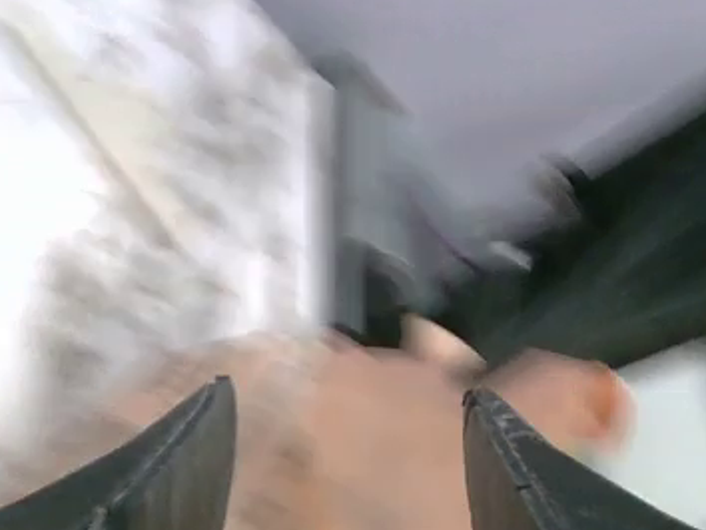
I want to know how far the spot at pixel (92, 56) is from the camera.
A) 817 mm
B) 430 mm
B) 430 mm
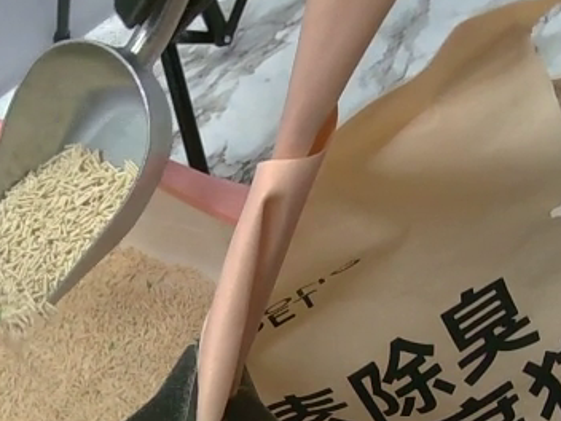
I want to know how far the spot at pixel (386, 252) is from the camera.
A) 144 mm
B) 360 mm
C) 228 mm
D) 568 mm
A) 144 mm
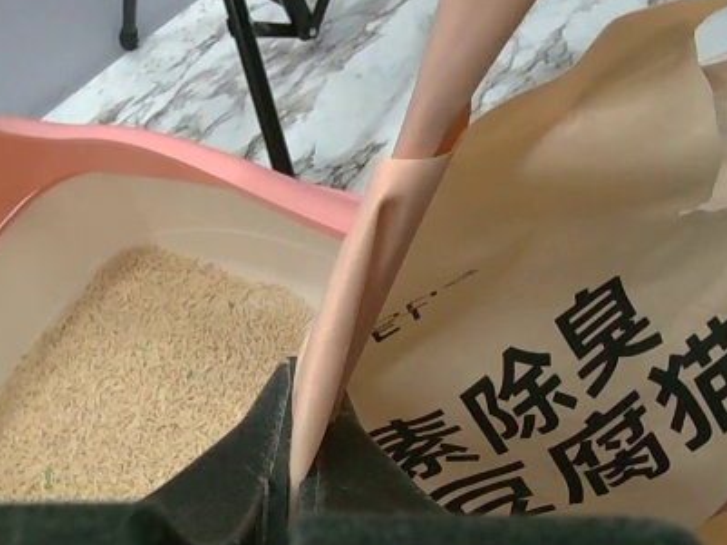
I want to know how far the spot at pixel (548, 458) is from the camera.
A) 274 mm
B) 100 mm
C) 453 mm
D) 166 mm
D) 166 mm
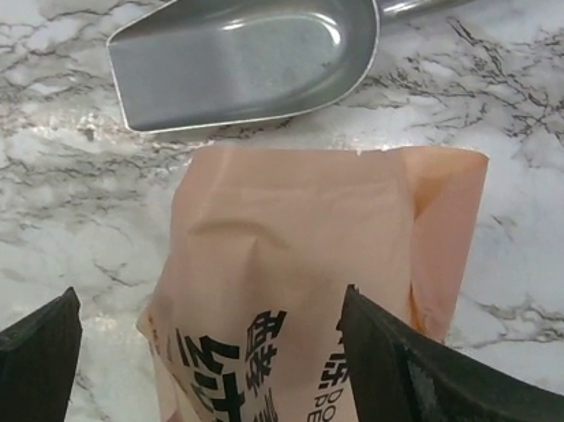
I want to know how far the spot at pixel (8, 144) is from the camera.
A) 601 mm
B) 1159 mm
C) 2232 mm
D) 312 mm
D) 312 mm
